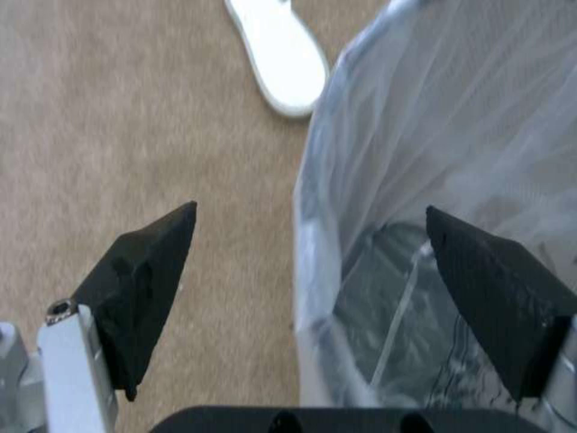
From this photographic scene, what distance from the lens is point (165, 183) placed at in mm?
437

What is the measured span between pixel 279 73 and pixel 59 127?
0.370 metres

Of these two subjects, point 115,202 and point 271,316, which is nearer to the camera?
point 271,316

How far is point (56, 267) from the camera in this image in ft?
1.356

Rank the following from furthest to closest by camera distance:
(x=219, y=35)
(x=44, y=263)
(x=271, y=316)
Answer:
(x=219, y=35), (x=44, y=263), (x=271, y=316)

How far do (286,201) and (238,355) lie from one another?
0.167 metres

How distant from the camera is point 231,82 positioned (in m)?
0.479

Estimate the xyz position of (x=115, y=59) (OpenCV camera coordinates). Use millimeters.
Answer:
(-303, -211, 507)

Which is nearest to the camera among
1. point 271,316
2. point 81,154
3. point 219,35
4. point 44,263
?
point 271,316

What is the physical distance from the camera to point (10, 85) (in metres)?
0.508

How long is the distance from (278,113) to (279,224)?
0.137m

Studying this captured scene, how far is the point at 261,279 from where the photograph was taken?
0.391m

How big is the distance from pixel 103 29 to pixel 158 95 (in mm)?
171

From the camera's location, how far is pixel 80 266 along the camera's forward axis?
1.346ft

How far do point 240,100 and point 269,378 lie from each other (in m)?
0.314

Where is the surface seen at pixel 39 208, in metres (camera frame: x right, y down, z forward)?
(-0.379, -0.012, 0.439)

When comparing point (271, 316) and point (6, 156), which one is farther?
point (6, 156)

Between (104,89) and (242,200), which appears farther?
(104,89)

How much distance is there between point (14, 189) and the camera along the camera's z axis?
45.1cm

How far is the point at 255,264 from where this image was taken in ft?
1.304

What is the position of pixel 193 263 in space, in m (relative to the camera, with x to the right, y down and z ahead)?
(-0.130, 0.045, 0.403)

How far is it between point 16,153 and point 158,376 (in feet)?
1.230

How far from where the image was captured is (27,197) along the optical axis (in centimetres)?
44.5
